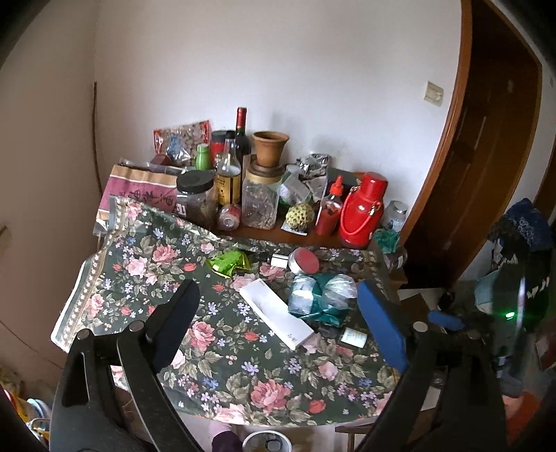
Input: how far away is the spot at pixel (291, 152) from the camera in this shot
Output: About 76.1 centimeters from the camera.
Input: Which has the larger depth value, the spot at pixel (394, 273) or the spot at pixel (239, 249)?
Output: Probably the spot at pixel (394, 273).
Input: depth of the spot at pixel (452, 249)
Output: Looks like 127.7 centimeters.
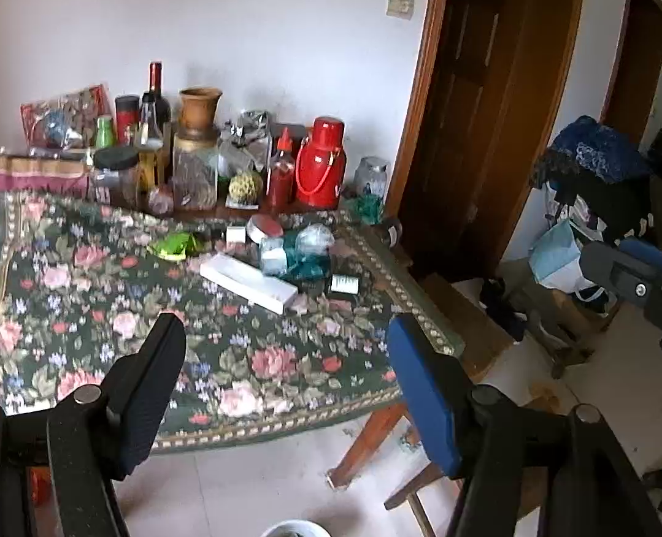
Input: how far away is the spot at pixel (405, 372) from the camera in this shot
Output: About 11.0 centimeters from the camera.
Input: Which has the larger depth value, the spot at pixel (521, 341) or the spot at pixel (419, 356)?
Output: Probably the spot at pixel (521, 341).
Input: depth of the spot at pixel (283, 368)
Output: Looks like 48.0 centimeters.
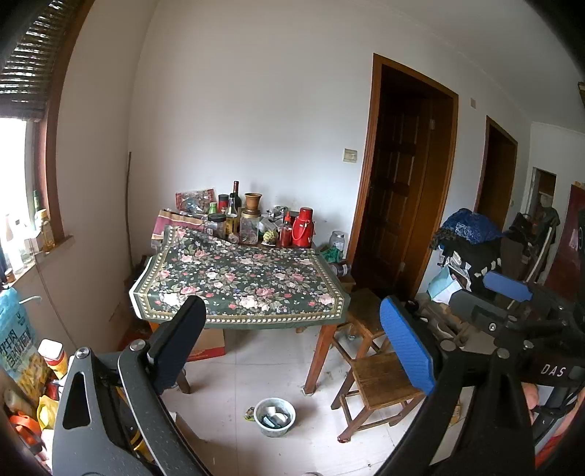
Input: how far away is the spot at pixel (430, 223) from the camera in this shot
Output: About 169.8 centimeters from the camera.
Input: Which has the larger depth value, the spot at pixel (275, 323) or the spot at pixel (110, 266)?
Output: Probably the spot at pixel (110, 266).
Input: depth of the spot at pixel (251, 231)
Output: Looks like 109.5 centimeters.
